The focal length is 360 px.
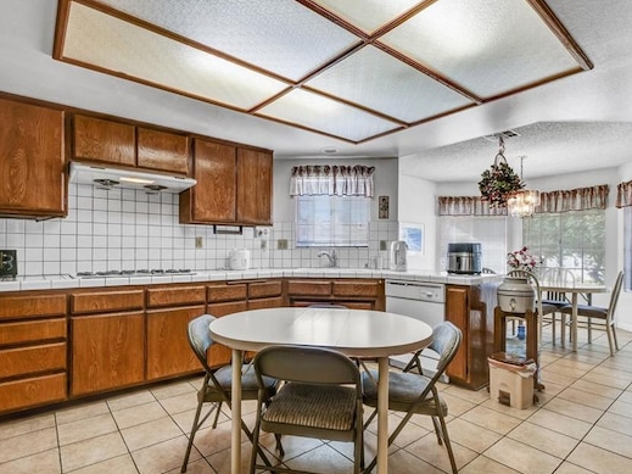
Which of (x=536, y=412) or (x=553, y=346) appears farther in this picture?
(x=553, y=346)

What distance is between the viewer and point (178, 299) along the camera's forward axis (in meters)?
2.92

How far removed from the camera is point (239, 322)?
194 centimetres

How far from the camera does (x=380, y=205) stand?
432 centimetres

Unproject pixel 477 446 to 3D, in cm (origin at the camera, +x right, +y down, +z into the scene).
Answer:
(91, 119, 209)

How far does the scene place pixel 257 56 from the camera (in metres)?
1.97

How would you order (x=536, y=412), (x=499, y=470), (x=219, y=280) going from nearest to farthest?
(x=499, y=470), (x=536, y=412), (x=219, y=280)

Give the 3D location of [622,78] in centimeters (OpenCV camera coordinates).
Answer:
(188, -97, 231)

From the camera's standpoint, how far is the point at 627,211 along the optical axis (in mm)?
5184

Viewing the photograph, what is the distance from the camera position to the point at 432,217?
260 inches

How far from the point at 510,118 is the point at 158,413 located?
339 centimetres

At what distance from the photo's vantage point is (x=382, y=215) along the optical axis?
4.31m

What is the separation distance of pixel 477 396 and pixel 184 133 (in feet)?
10.7

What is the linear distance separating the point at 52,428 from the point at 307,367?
1941 mm

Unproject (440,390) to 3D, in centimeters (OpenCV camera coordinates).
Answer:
(98, 122, 291)

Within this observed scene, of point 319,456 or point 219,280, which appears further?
point 219,280

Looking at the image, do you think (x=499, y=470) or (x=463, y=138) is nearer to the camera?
(x=499, y=470)

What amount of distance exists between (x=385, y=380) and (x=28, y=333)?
225 centimetres

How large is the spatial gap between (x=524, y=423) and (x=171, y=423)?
227 cm

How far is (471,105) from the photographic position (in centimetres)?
266

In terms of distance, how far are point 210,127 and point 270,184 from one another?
0.94 m

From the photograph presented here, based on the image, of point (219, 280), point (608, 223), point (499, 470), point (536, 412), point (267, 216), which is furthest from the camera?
point (608, 223)

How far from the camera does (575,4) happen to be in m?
1.60
